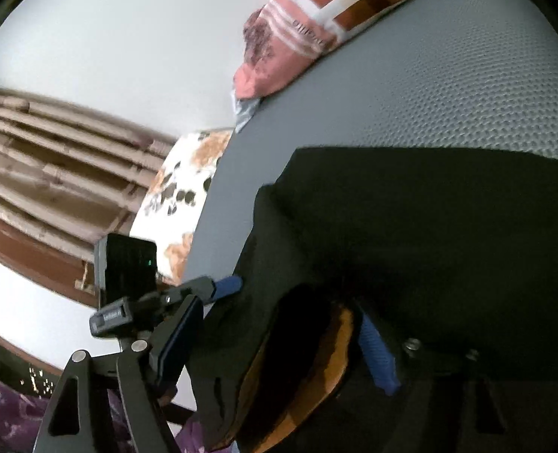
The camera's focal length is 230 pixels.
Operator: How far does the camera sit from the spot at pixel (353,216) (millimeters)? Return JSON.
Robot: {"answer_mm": 166}
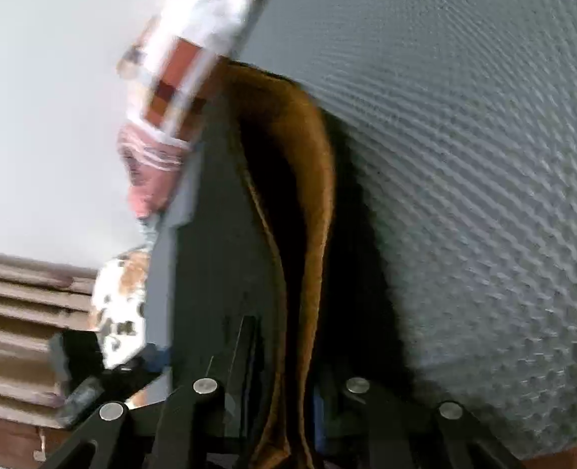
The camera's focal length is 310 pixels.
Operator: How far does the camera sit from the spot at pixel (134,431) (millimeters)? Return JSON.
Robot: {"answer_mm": 60}
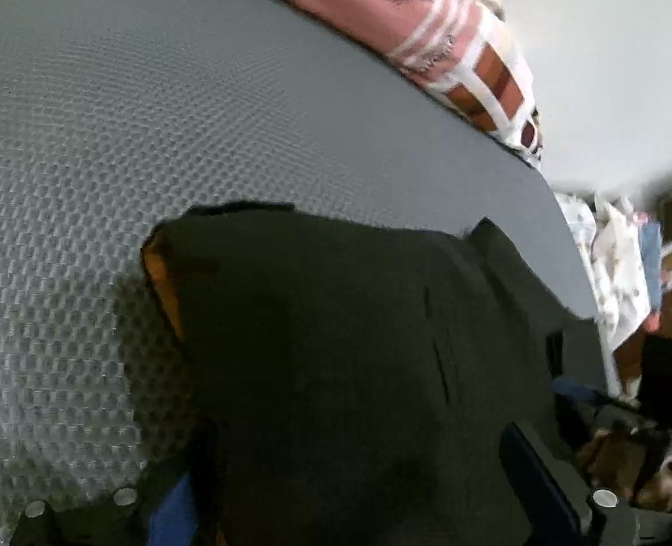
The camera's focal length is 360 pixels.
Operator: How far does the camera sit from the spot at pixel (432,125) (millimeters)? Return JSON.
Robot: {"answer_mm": 385}
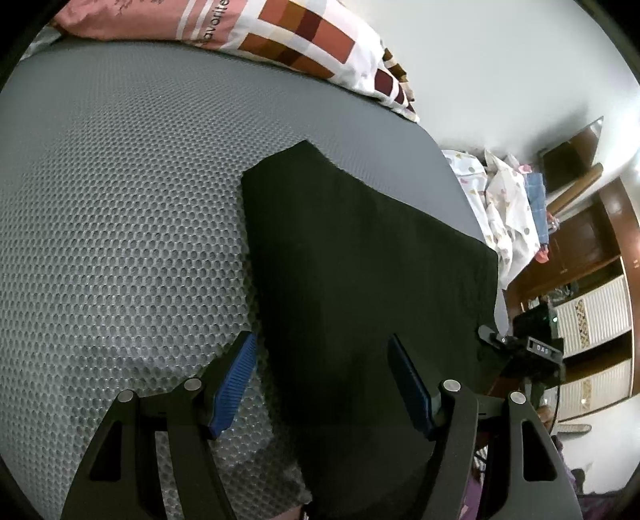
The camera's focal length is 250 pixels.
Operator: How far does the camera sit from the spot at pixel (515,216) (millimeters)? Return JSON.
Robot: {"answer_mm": 751}
